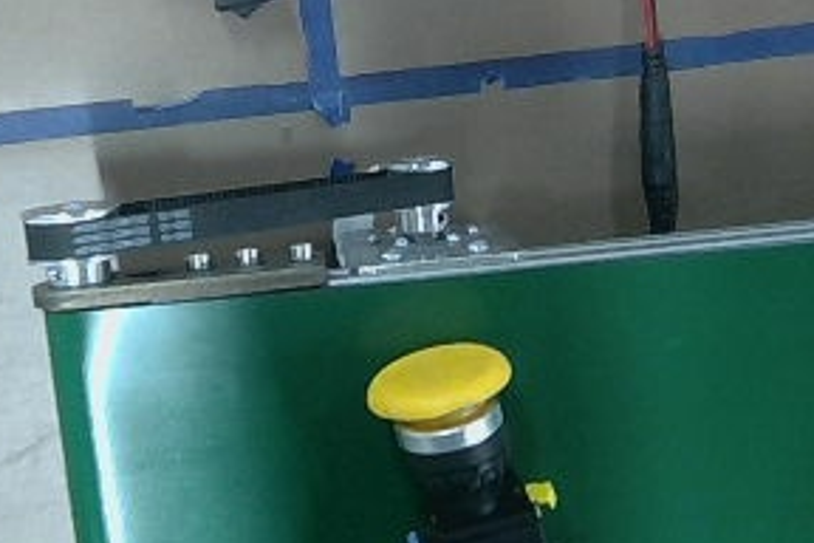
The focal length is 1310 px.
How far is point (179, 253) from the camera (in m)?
0.372
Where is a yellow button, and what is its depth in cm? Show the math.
Location: (436, 383)
Endpoints: (370, 397), (511, 369)
Span in the image = √((511 - 370)² + (397 - 369)²) = 144 px
Actual span ≈ 4.0 cm
Distance = focal length · actual span / span in the image = 1310 · 4.0 / 144 = 36.4 cm
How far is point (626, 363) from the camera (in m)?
0.367
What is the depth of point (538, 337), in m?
0.365
